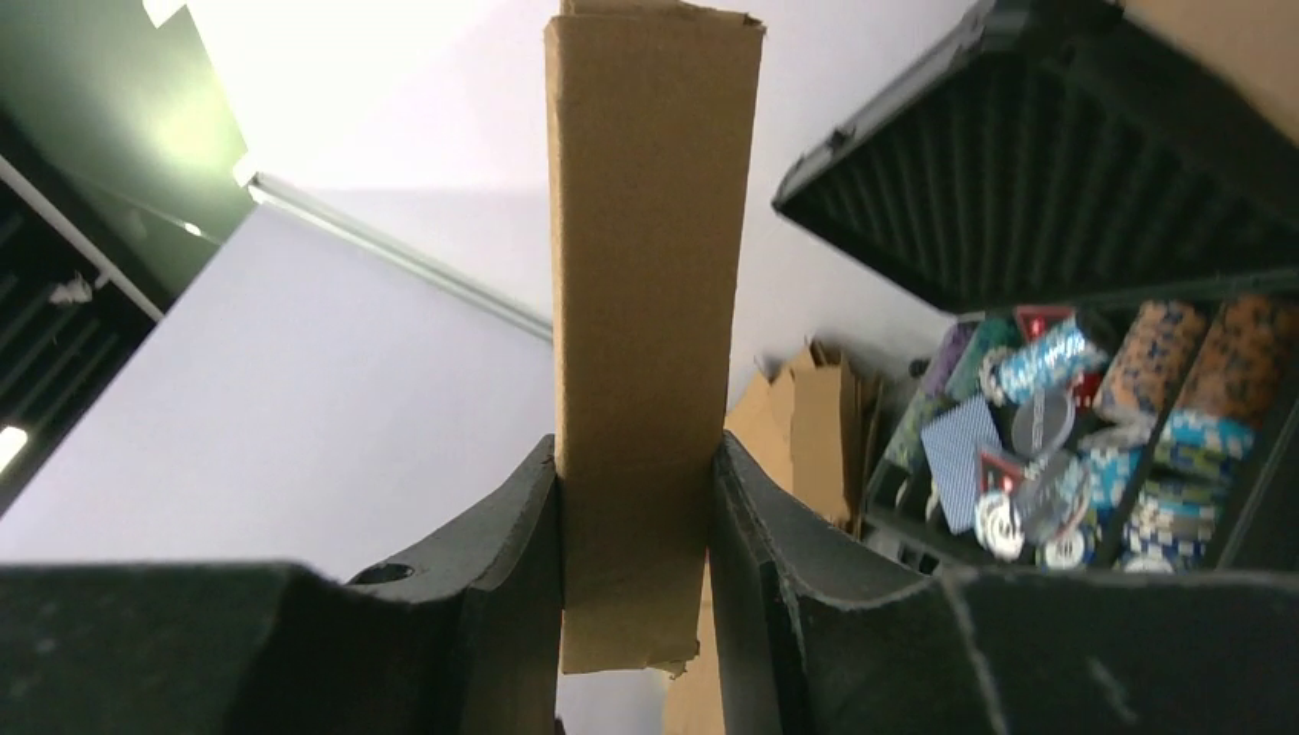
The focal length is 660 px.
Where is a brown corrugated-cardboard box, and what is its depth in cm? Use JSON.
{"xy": [651, 60], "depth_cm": 9.6}
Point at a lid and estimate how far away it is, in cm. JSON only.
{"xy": [1057, 172], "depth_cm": 36.1}
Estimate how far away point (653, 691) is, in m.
0.98
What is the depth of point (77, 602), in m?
0.03
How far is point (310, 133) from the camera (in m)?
0.86
